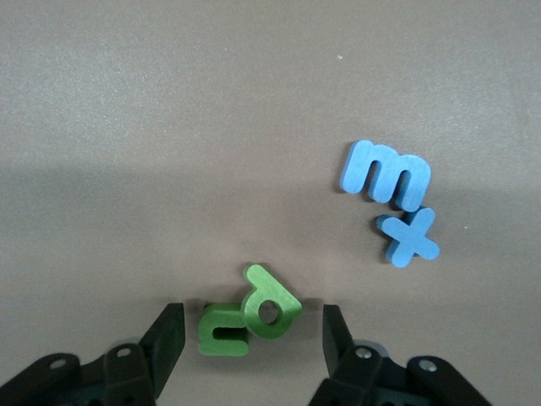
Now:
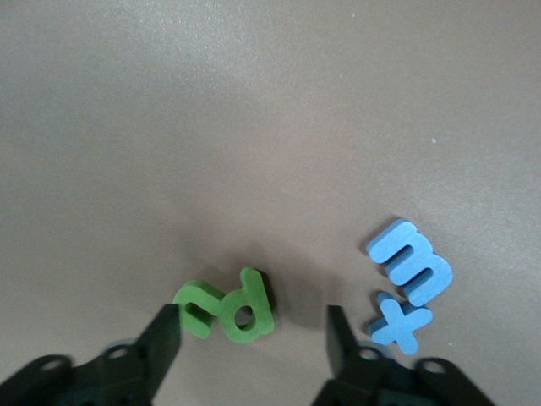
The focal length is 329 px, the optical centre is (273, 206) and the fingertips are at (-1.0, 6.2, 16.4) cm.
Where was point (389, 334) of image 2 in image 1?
[406, 250]
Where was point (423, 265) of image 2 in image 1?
[397, 171]
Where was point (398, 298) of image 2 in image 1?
[395, 213]
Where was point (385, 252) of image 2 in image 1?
[357, 179]
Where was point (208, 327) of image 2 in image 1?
[244, 342]
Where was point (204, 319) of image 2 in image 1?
[236, 336]
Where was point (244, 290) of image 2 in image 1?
[255, 288]
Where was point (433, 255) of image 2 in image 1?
[400, 156]
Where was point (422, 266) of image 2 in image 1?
[397, 172]
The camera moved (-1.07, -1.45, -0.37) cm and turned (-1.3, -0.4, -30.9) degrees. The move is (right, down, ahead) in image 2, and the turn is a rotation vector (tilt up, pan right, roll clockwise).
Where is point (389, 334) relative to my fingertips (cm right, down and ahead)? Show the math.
In image 1: (406, 250)
Lens distortion: small
With the camera's turn undone = (406, 250) rotated by (1.3, 0.4, 30.9) degrees = (368, 305)
Shift in y = 305 − 334 = -29 px
Pixels from centre = 305 − 206 = 99 px
Depth = (focal length × move down − pixels from centre × move ahead) / shift = (329 × (-1.45) − 99 × (-0.37)) / (-29) = (-477.05 − (-36.63)) / (-29) = -440.42 / (-29) = 15.2 cm
Right of the camera = (x − centre x) × depth / focal length = (389 − 273) × 15.2 / 329 = 5.4 cm
Down from the camera = (y − centre y) × depth / focal length = (334 − 206) × 15.2 / 329 = 5.9 cm
Offset = (right, down, depth) − fingertips = (5.4, 5.9, 15.2) − (-1.0, 6.2, 16.4) = (6.4, -0.3, -1.2) cm
Between the fingers? no
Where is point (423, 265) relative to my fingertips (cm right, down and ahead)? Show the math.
In image 1: (397, 171)
Lens distortion: small
With the camera's turn undone = (397, 171) rotated by (1.3, 0.4, 30.9) degrees = (402, 233)
Shift in y = 233 − 265 = -32 px
Pixels from centre = 233 − 206 = 27 px
Depth = (focal length × move down − pixels from centre × move ahead) / shift = (329 × (-1.45) − 27 × (-0.37)) / (-32) = (-477.05 − (-9.99)) / (-32) = -467.06 / (-32) = 14.6 cm
Right of the camera = (x − centre x) × depth / focal length = (423 − 273) × 14.6 / 329 = 6.7 cm
Down from the camera = (y − centre y) × depth / focal length = (265 − 206) × 14.6 / 329 = 2.6 cm
Offset = (right, down, depth) − fingertips = (6.7, 2.6, 14.6) − (-1.0, 6.2, 16.4) = (7.7, -3.6, -1.8) cm
Between the fingers? no
